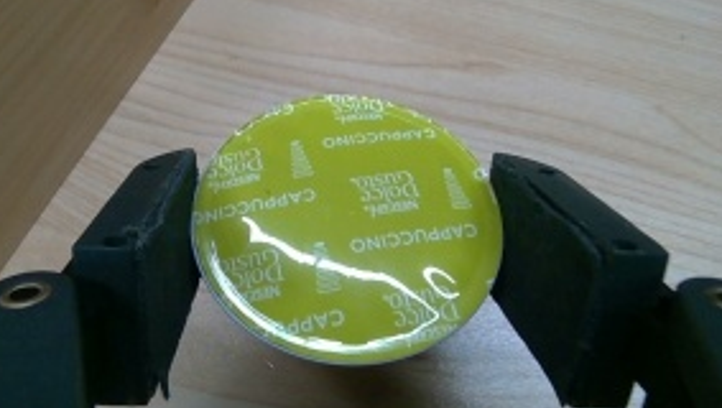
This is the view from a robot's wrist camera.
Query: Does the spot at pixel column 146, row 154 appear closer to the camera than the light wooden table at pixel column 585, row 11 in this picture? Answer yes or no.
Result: Yes.
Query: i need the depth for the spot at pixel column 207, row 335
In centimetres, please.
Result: 12.9 centimetres.
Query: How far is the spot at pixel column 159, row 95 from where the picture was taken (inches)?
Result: 6.4 inches.
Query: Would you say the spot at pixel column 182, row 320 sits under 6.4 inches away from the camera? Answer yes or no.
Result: Yes.
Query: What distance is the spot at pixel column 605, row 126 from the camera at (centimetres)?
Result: 16.5 centimetres.
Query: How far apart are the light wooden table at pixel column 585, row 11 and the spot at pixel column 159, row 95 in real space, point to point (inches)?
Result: 5.5 inches.
